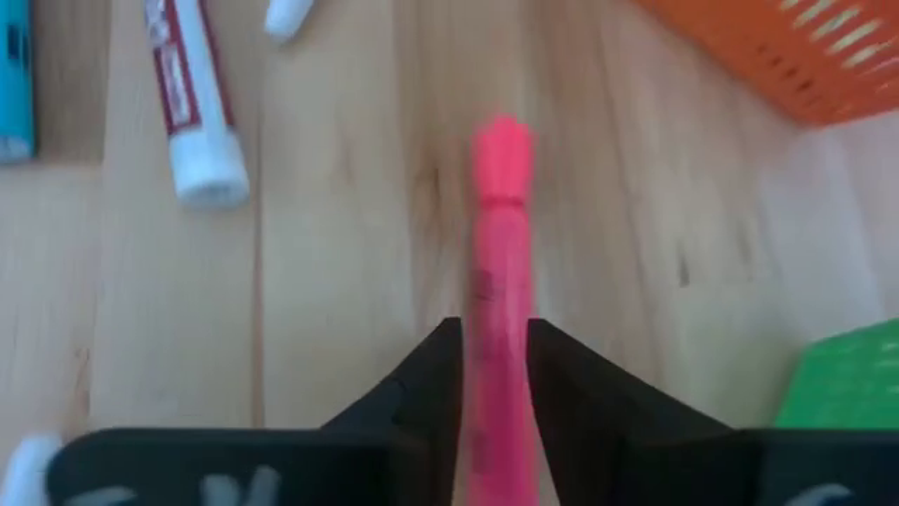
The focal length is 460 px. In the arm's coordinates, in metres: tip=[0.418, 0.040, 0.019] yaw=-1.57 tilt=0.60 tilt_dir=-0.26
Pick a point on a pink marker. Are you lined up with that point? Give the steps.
Pink marker: pixel (499, 338)
Going straight down, the gripper lands at: (475, 336)
Gap right in the picture ≈ 0.006 m
Gap up in the picture ≈ 0.000 m
Picture right, in the arm's axes = (cos(yaw), sin(yaw)) = (cos(-1.57), sin(-1.57)) = (0.001, -1.000)
Picture up, in the arm's axes = (-sin(yaw), cos(yaw)) = (1.000, 0.001)
Move = gap right × picture right + gap up × picture up = 0.006 × (0.001, -1.000) + 0.000 × (1.000, 0.001) = (0.000, -0.006) m
Target = tip + move = (0.418, 0.040) + (0.000, -0.006) = (0.418, 0.034) m
Length of the move = √(0.000² + (-0.006)²) = 0.006 m
Lined up (within 0.02 m)? 0.006 < 0.02, so yes
